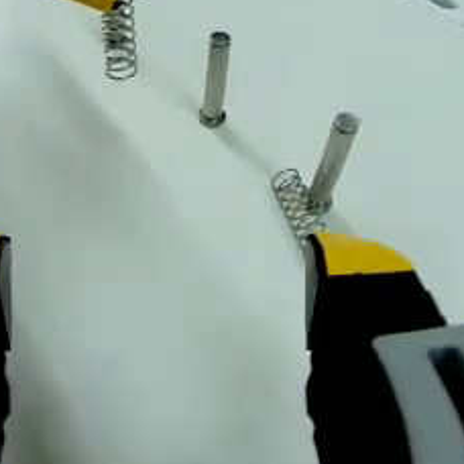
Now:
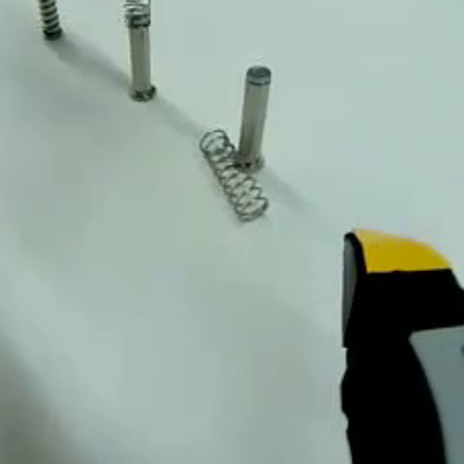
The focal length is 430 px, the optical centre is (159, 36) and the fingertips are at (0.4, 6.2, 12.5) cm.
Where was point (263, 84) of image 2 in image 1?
[349, 132]
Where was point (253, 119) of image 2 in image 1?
[331, 164]
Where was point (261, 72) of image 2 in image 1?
[349, 120]
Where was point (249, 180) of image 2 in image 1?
[317, 221]
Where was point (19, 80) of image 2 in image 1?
[73, 87]
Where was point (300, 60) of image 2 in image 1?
[369, 95]
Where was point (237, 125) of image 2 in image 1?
[312, 167]
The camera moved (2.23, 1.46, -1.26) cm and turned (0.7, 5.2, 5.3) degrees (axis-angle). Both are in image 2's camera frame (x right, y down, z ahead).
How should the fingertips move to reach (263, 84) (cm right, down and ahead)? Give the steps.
Same point in image 1: (349, 132)
Lens distortion: too large to triangulate
Estimated depth ≈ 18.1 cm
Right of the camera = (x − centre x) × depth / focal length = (263 − 159) × 18.1 / 430 = 4.4 cm
Down from the camera = (y − centre y) × depth / focal length = (84 − 36) × 18.1 / 430 = 2.0 cm
Offset = (right, down, depth) − fingertips = (4.4, 2.0, 18.1) − (0.4, 6.2, 12.5) = (4.0, -4.2, 5.6) cm
Would the fingertips close on that exact spot? no
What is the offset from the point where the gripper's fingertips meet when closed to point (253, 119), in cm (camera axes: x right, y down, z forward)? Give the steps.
Same point in image 1: (331, 164)
Lens distortion: too large to triangulate
Estimated depth ≈ 19.2 cm
Right of the camera = (x − centre x) × depth / focal length = (253 − 159) × 19.2 / 430 = 4.2 cm
Down from the camera = (y − centre y) × depth / focal length = (119 − 36) × 19.2 / 430 = 3.7 cm
Offset = (right, down, depth) − fingertips = (4.2, 3.7, 19.2) − (0.4, 6.2, 12.5) = (3.8, -2.5, 6.7) cm
Would the fingertips close on that exact spot? no
